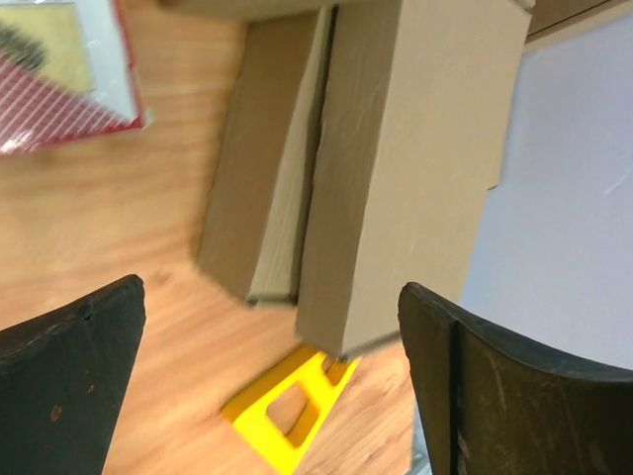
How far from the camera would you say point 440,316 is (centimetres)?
10.9 centimeters
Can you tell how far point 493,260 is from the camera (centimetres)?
43.7 centimeters
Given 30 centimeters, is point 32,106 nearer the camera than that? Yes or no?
Yes
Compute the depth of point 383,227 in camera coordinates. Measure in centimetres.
20.7 centimeters
